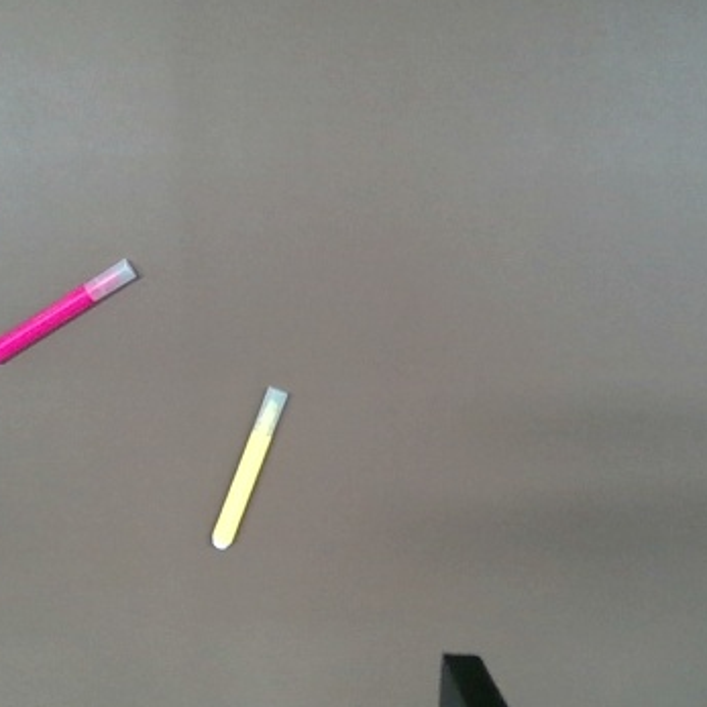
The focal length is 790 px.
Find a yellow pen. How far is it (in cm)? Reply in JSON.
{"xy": [249, 469], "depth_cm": 60.3}
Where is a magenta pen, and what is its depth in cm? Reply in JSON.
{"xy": [58, 312], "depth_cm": 58.0}
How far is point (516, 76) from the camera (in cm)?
54.5
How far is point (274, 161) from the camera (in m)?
0.56
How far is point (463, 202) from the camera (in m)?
0.56
